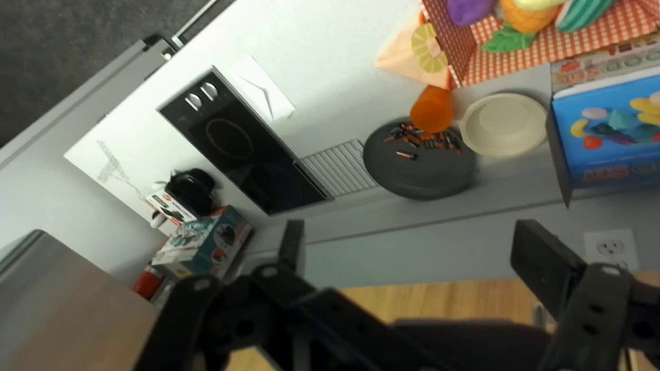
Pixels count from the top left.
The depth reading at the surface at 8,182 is 144 centimeters.
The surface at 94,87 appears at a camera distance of 176 centimeters.
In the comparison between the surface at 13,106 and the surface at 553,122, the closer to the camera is the surface at 553,122.
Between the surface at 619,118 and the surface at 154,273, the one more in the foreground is the surface at 619,118.
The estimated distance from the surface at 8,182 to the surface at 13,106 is 220 centimeters.
